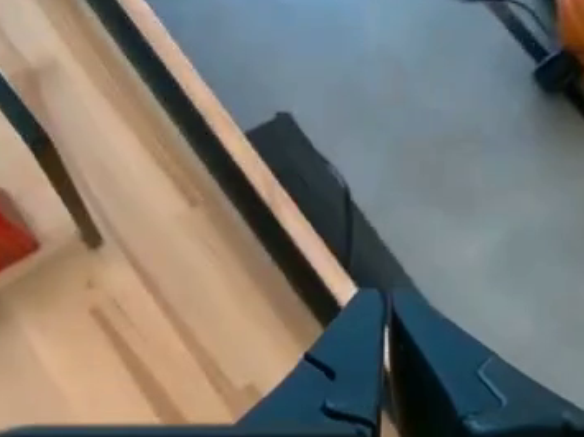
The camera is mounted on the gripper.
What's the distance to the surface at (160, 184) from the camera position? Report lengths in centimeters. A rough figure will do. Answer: 47 cm
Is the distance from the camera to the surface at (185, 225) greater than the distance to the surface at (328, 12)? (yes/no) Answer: No
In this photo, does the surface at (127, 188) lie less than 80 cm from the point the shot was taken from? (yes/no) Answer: Yes
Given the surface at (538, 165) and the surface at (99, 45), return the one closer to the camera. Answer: The surface at (99, 45)
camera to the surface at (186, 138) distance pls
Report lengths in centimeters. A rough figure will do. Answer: 48 cm
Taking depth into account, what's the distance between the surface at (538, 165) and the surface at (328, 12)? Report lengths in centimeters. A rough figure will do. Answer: 79 cm
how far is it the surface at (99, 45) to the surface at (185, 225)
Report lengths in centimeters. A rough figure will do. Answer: 19 cm
